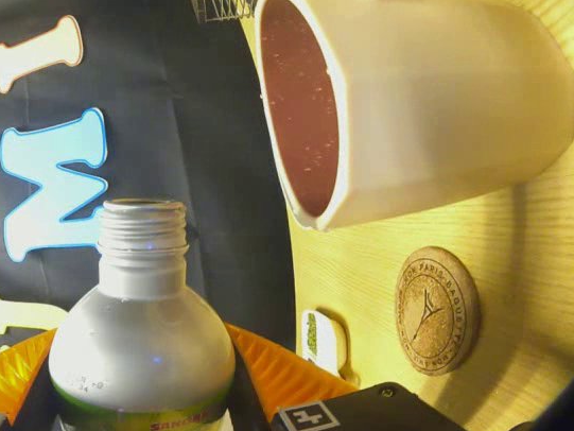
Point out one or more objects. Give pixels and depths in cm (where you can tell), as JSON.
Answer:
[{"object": "silver bottle", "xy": [141, 331], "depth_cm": 8.8}, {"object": "round cork coaster", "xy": [436, 310]}, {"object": "white cup", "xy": [429, 103], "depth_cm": 6.2}, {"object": "wooden table", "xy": [558, 241]}]

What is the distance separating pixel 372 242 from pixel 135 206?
0.204 m

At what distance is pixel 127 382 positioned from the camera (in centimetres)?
8.0

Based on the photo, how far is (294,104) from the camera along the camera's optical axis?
11.2 cm

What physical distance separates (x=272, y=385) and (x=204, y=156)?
0.583 metres

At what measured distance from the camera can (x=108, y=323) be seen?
0.087 metres

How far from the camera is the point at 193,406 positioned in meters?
0.090

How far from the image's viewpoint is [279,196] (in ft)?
2.120

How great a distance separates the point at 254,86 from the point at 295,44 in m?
0.591

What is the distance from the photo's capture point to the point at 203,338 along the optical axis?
10.0cm

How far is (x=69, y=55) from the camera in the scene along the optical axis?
0.601 metres

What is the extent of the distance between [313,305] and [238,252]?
0.269m

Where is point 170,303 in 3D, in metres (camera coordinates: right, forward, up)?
(-0.033, 0.097, -0.031)

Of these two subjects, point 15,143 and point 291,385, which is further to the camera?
point 15,143

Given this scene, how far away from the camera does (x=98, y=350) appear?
3.22 inches

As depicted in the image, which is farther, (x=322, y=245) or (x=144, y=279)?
(x=322, y=245)

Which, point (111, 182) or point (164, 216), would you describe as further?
point (111, 182)

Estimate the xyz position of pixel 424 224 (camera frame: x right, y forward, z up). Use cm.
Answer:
(8.3, 19.3, -0.7)
